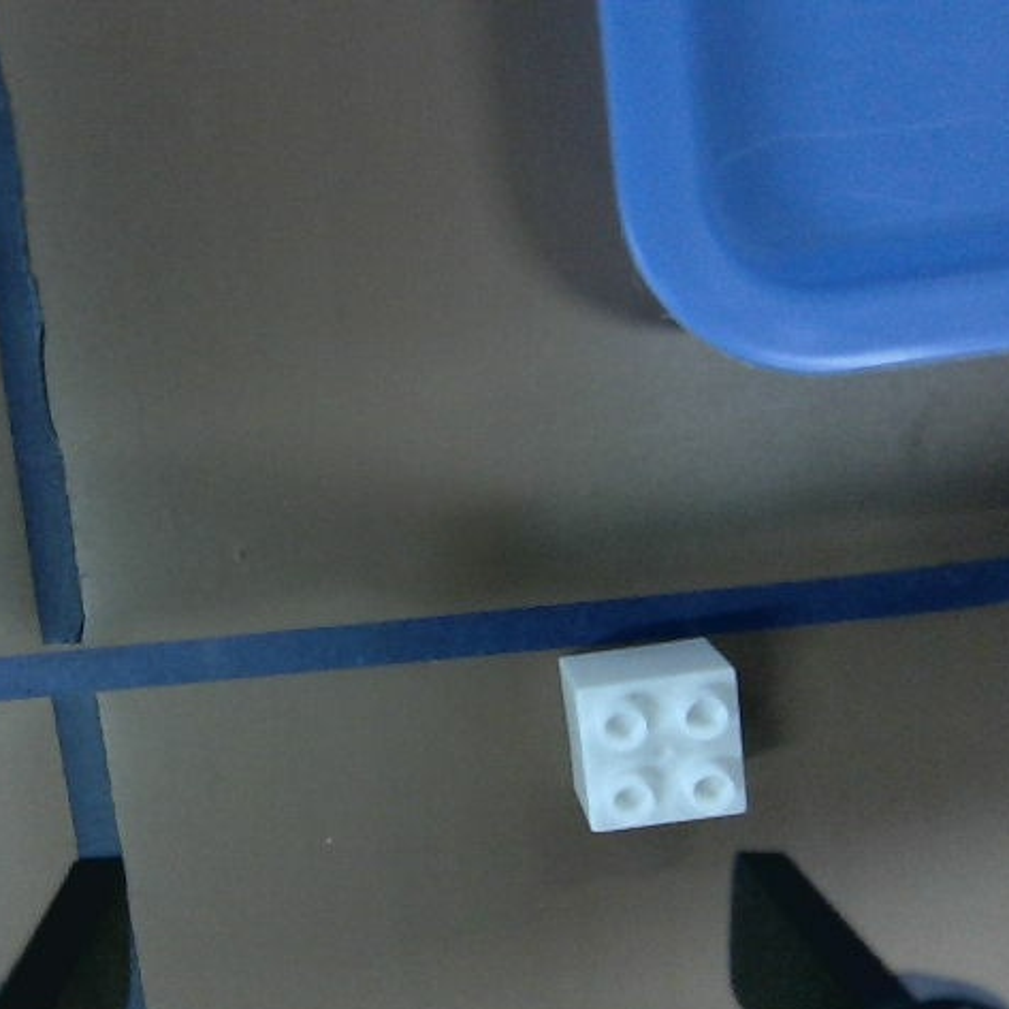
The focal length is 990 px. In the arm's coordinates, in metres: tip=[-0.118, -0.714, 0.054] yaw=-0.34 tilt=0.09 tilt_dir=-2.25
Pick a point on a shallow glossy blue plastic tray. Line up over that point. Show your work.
Shallow glossy blue plastic tray: at (824, 158)
Where the gripper would land: (421, 733)
Error right in the picture ≈ 0.078 m
Error up in the picture ≈ 0.118 m
Picture right, in the arm's axes = (cos(yaw), sin(yaw)) = (cos(-0.34), sin(-0.34)) = (0.943, -0.333)
Picture up, in the arm's axes = (-sin(yaw), cos(yaw)) = (0.333, 0.943)
Move = error right × picture right + error up × picture up = 0.078 × (0.943, -0.333) + 0.118 × (0.333, 0.943) = (0.113, 0.085) m
New position = tip + move = (-0.118, -0.714) + (0.113, 0.085) = (-0.005, -0.629) m
Length of the move = √(0.113² + 0.085²) = 0.141 m
Lined up to begin with (within 0.02 m)? 0.141 ≥ 0.02, so no
